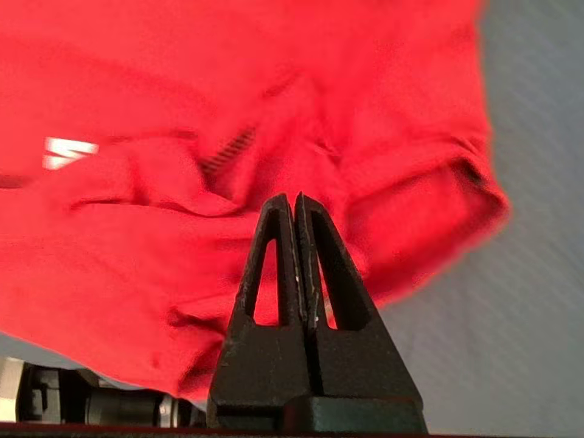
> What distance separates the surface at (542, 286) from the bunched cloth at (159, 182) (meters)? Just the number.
0.208
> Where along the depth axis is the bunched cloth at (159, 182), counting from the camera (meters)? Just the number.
0.198
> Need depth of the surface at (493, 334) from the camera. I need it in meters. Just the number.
0.220
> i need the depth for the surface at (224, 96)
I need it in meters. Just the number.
0.202
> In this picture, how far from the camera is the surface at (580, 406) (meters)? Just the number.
0.226
